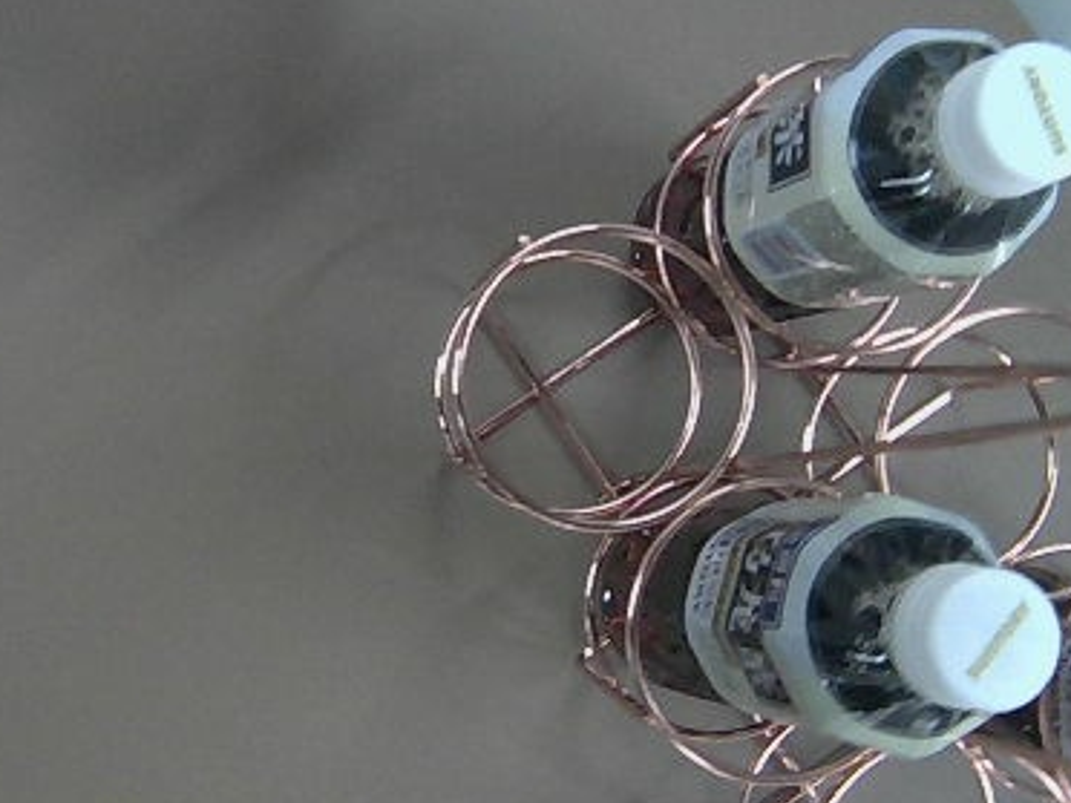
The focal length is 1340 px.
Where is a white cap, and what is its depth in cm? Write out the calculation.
Position in the image: (1023, 113)
Opposite edges: (991, 54), (1047, 184)
Span in the image = sqrt((1047 - 991)^2 + (184 - 54)^2) = 142 px
Real span: about 3.4 cm
Distance from the camera = focal length * real span / span in the image = 1340 * 3.4 / 142 = 32.1 cm
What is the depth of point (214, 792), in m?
0.475
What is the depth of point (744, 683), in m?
0.390
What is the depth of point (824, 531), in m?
0.363
